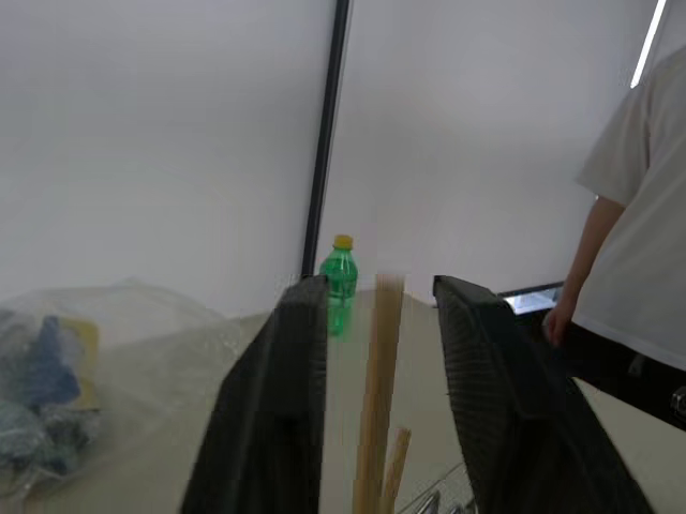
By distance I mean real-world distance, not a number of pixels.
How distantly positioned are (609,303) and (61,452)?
954mm

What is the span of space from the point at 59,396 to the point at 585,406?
462 millimetres

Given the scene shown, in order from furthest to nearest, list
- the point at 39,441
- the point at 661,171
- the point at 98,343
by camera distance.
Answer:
the point at 661,171, the point at 98,343, the point at 39,441

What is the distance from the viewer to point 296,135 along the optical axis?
3.013 ft

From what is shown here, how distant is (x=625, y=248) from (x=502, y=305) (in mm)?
965

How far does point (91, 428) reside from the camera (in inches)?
15.20

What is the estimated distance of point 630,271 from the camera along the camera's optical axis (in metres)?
0.862

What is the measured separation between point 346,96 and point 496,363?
3.187ft

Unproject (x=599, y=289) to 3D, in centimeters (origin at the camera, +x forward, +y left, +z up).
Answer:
(88.7, -54.1, -6.4)

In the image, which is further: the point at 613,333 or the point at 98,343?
the point at 613,333

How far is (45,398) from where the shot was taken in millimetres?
385

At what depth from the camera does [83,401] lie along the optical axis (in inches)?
16.02

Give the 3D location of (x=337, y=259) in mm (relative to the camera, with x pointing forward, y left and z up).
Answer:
(662, 9, 0)

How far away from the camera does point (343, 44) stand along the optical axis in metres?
0.897

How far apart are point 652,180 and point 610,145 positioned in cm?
11.0

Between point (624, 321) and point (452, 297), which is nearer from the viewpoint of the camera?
point (452, 297)

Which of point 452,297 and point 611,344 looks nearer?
point 452,297

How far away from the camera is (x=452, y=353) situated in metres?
0.087

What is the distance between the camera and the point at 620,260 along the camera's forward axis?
87.3 cm

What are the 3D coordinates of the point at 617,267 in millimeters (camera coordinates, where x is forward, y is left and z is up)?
(874, -571, -16)

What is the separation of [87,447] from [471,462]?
0.413 m

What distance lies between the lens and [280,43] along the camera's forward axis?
0.826 meters

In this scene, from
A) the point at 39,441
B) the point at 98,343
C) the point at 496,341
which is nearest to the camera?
the point at 496,341
